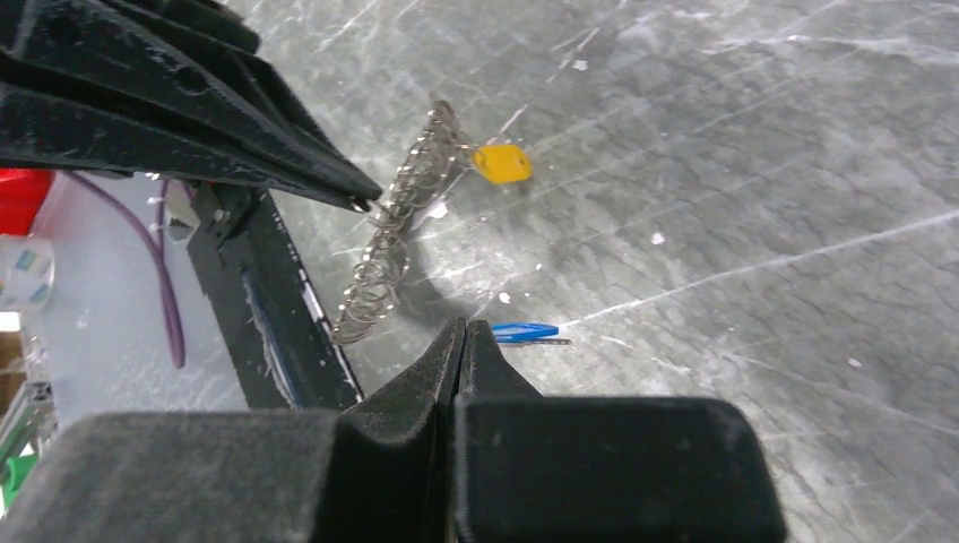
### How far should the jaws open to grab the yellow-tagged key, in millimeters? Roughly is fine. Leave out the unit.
22

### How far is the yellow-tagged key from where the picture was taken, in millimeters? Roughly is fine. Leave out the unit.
285

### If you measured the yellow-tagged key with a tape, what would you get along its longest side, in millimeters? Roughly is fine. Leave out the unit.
32

